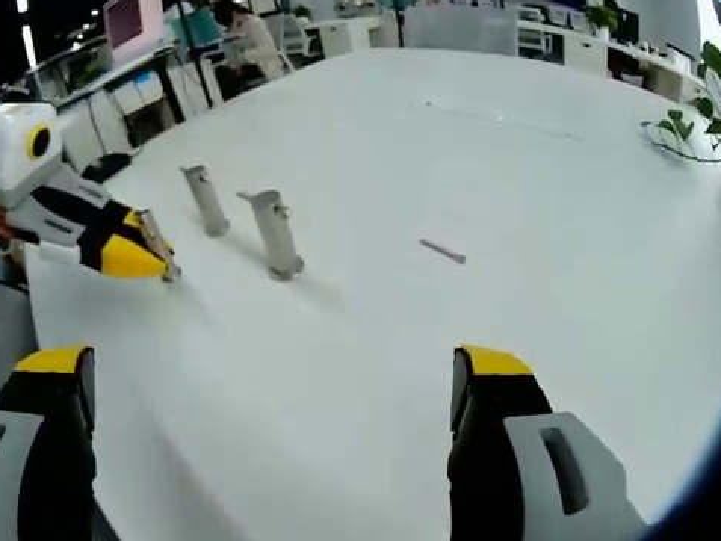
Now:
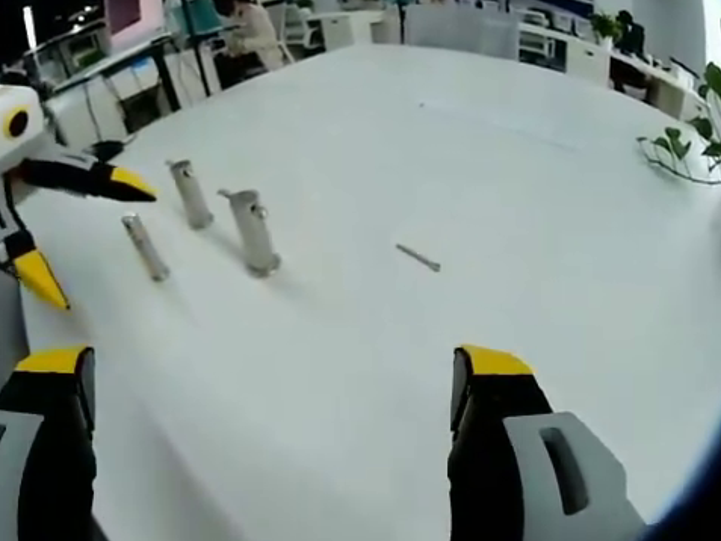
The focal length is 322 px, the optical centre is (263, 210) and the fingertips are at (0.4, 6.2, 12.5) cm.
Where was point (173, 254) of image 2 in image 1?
[189, 261]
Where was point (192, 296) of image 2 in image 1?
[210, 302]
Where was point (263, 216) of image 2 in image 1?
[287, 216]
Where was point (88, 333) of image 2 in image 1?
[97, 339]
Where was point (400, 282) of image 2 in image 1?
[421, 279]
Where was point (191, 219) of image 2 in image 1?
[207, 226]
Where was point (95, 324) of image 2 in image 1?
[109, 332]
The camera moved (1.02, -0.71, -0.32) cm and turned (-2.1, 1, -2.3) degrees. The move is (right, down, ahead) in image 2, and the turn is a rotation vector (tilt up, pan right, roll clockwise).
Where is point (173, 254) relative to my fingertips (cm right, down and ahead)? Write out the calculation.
Match in image 1: (189, 261)
Lens distortion: too large to triangulate
Depth ≈ 27.8 cm
Right of the camera ≈ -8.1 cm
Down from the camera ≈ 4.0 cm
Offset = (right, down, depth) − fingertips = (-8.1, 4.0, 27.8) − (0.4, 6.2, 12.5) = (-8.5, -2.2, 15.3) cm
Between the fingers? no
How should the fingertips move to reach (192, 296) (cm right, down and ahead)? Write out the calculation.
Match in image 1: (210, 302)
Lens distortion: too large to triangulate
Depth ≈ 23.3 cm
Right of the camera ≈ -5.4 cm
Down from the camera ≈ 6.5 cm
Offset = (right, down, depth) − fingertips = (-5.4, 6.5, 23.3) − (0.4, 6.2, 12.5) = (-5.8, 0.3, 10.8) cm
Between the fingers? no
